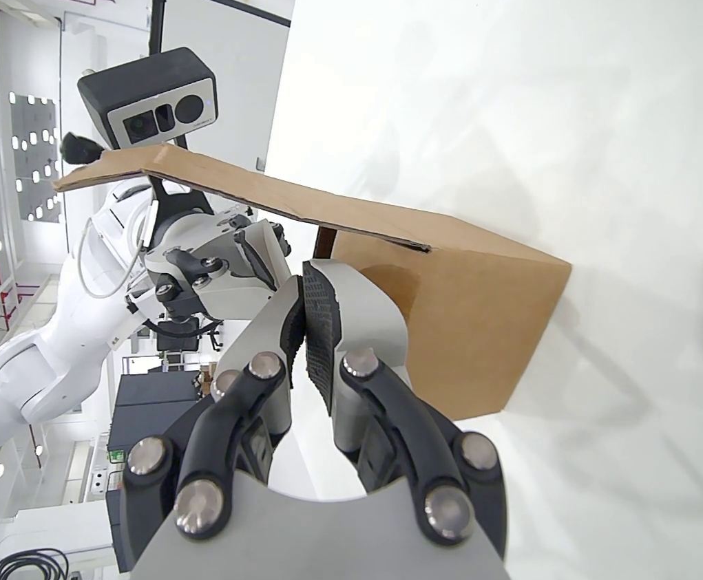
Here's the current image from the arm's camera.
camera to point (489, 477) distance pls 7.0 cm.
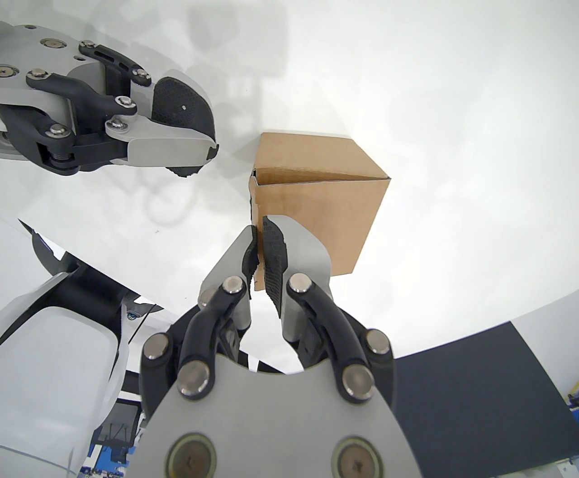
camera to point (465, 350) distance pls 42.9 cm.
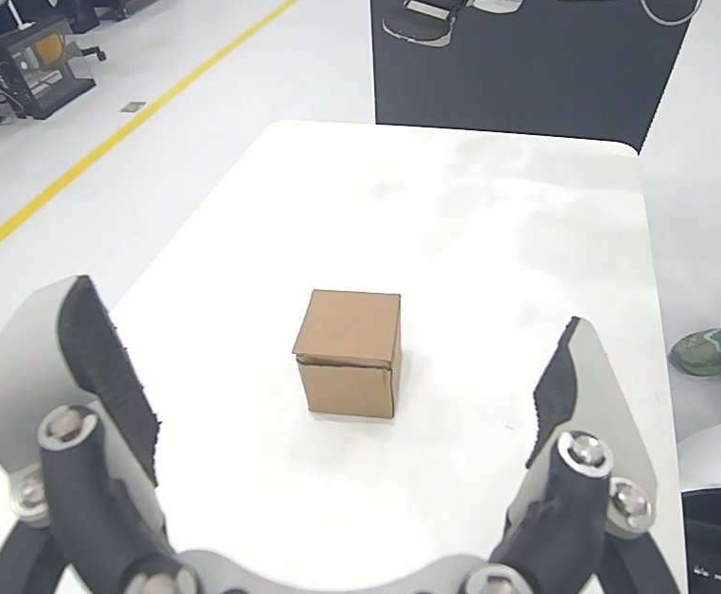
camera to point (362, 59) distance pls 273.8 cm.
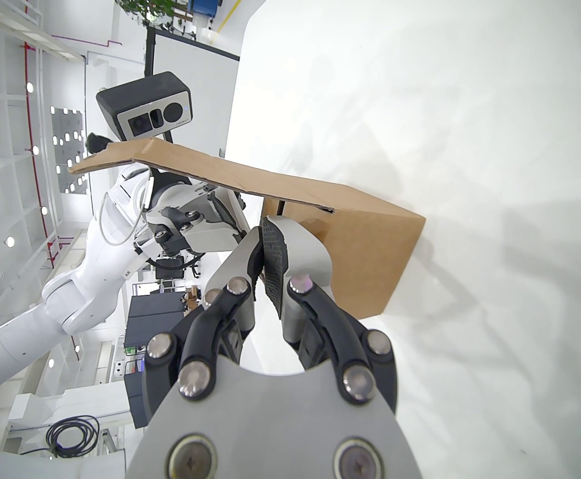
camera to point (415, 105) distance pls 14.6 cm.
